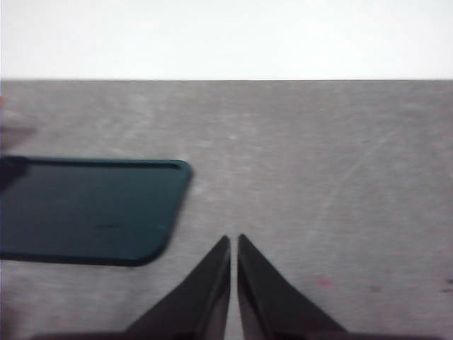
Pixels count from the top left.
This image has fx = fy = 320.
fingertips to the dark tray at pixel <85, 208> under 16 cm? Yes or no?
no
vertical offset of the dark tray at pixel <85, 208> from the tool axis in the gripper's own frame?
8.8 cm down
